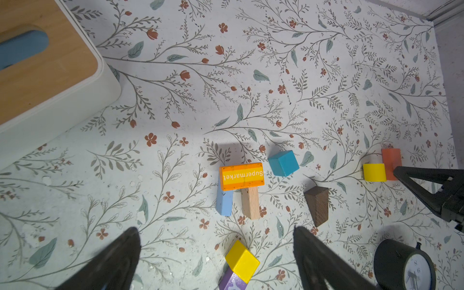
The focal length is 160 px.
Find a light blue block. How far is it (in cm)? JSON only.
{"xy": [282, 162], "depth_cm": 24.5}
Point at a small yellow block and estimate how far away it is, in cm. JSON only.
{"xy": [242, 262], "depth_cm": 21.3}
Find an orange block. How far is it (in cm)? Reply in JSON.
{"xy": [390, 153], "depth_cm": 32.6}
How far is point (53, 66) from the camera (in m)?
0.16
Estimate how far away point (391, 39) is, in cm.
39.0
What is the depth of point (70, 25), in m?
0.17
